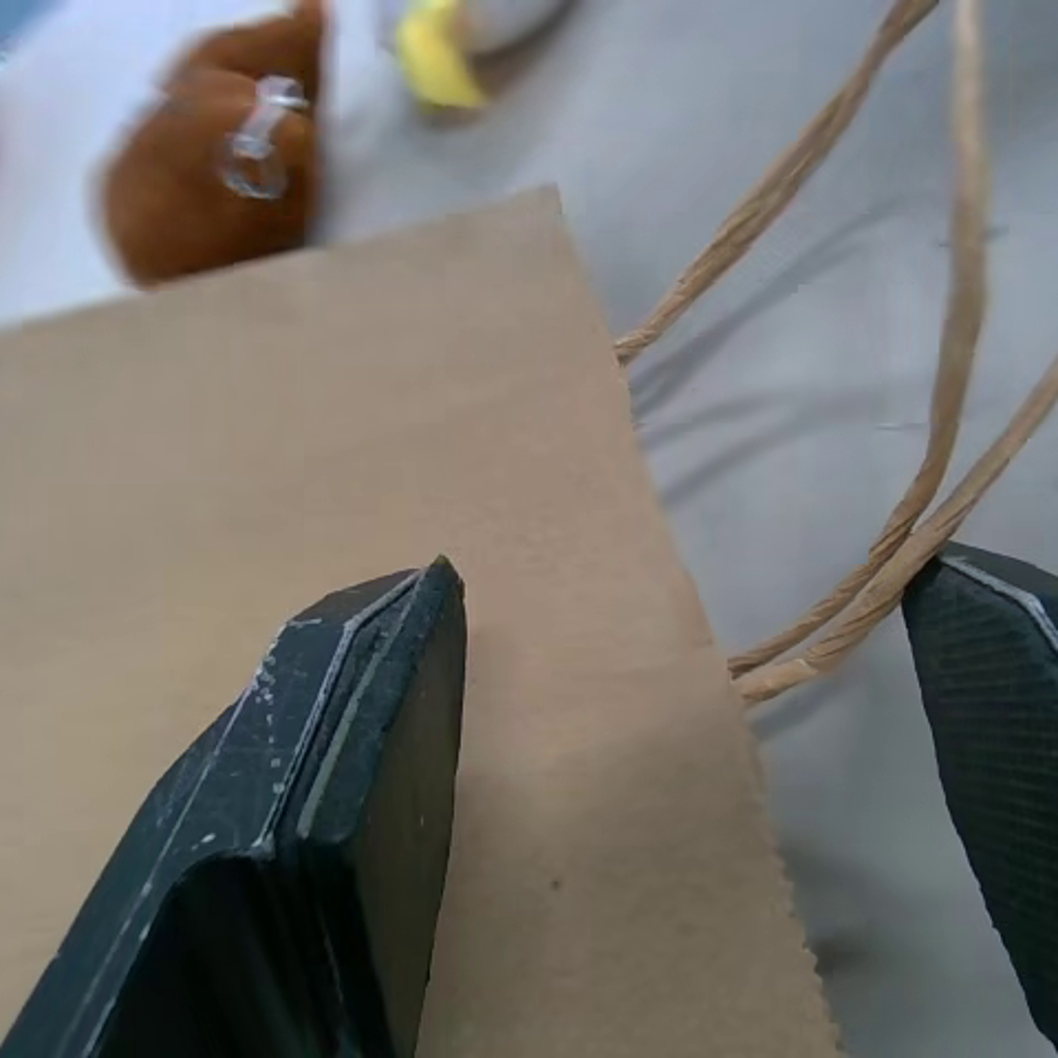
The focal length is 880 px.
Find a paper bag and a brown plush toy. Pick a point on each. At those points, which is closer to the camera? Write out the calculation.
Paper bag: pixel (613, 871), depth ≈ 9.3 cm
Brown plush toy: pixel (212, 186), depth ≈ 24.0 cm
Compare the depths: 9.3 < 24.0
Closer to the camera: paper bag
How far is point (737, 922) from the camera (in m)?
0.089
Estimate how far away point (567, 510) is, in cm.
13.7
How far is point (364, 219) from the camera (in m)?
0.240
